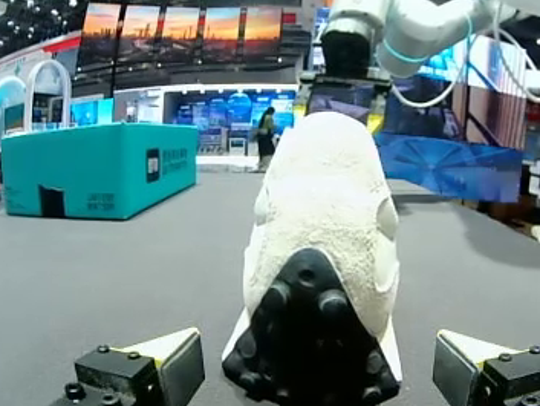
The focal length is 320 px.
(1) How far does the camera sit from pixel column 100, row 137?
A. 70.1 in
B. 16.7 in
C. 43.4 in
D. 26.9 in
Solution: B
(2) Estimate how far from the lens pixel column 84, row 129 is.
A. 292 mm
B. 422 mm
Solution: B
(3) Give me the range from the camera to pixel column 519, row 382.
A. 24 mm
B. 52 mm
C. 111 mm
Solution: B
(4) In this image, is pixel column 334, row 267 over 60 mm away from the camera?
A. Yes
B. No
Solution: A
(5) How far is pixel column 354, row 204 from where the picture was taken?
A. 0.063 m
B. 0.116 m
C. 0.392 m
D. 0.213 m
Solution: B
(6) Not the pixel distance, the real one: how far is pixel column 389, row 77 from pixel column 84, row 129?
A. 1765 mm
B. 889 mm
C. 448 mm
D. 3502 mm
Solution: C
